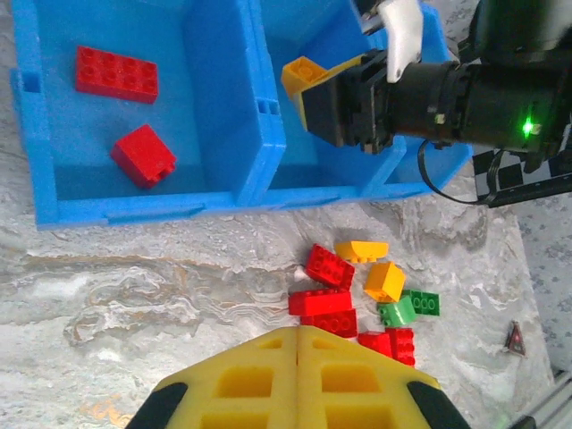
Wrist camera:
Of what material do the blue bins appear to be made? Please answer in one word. Plastic
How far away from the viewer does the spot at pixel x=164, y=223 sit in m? Estimated at 0.318 m.
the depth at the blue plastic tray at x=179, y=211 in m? Close to 0.286 m.
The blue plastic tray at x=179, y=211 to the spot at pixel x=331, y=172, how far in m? It comes to 0.205 m.
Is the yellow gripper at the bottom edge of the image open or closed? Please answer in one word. Closed
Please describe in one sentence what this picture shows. A black robotic arm holds a yellow-orange brick over blue bins, while red, yellow-orange and green toy bricks lie on a marbled surface in front of a yellow gripper.
